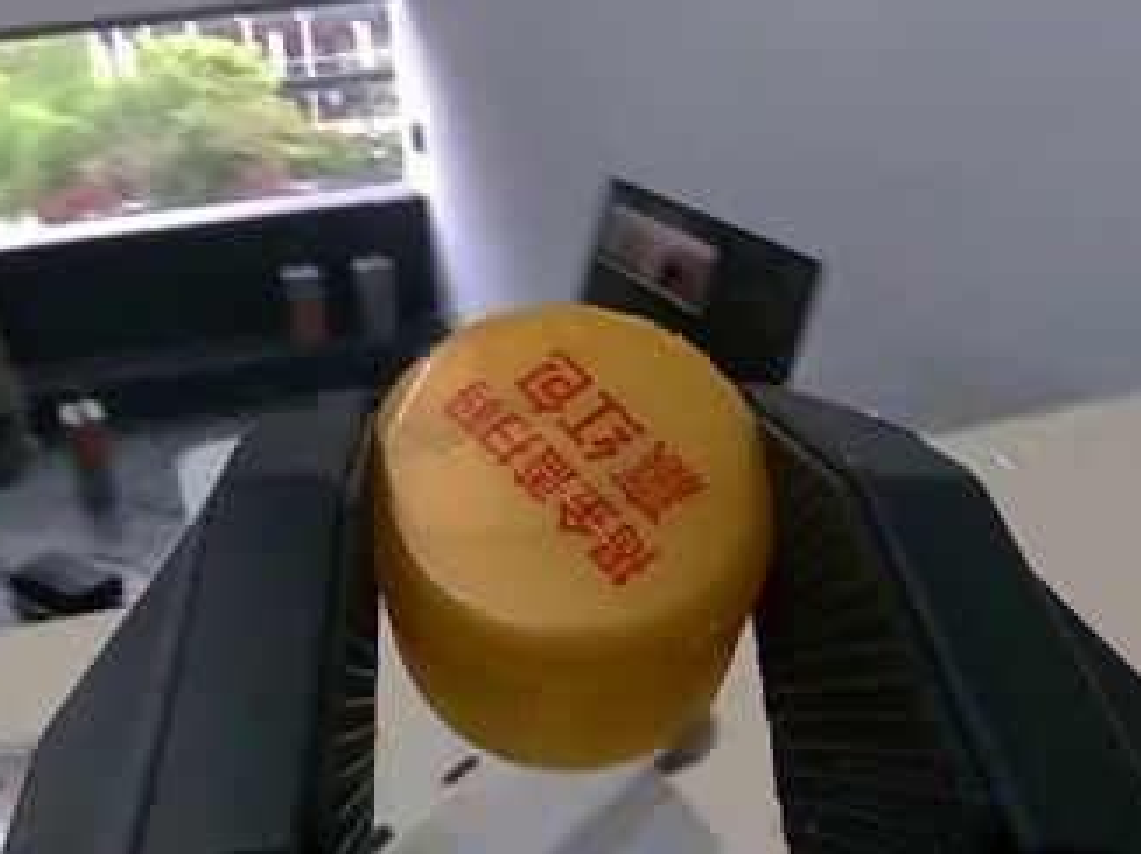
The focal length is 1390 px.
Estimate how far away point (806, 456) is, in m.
0.087
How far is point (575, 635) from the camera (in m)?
0.084
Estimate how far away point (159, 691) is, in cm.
6.8
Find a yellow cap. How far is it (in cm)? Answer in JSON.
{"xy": [575, 502], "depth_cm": 9.0}
